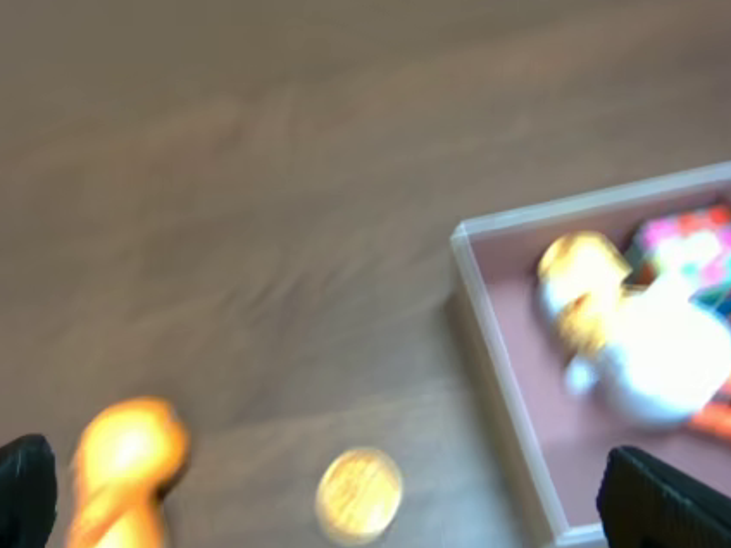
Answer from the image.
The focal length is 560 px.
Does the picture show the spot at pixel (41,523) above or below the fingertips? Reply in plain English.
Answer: The spot at pixel (41,523) appears below the fingertips in the picture.
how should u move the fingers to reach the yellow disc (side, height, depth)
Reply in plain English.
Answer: Looks like 17 millimetres right, 217 millimetres down and 183 millimetres forward.
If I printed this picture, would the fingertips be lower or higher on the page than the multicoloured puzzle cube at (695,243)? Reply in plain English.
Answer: The fingertips are lower in the picture.
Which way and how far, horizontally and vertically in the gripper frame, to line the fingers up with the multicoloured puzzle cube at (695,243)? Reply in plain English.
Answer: To line the gripper up with the multicoloured puzzle cube at (695,243) in its own frame, it should move 243 millimetres right and 78 millimetres down.
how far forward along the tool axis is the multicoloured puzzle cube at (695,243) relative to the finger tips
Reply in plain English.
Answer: It's 270 millimetres.
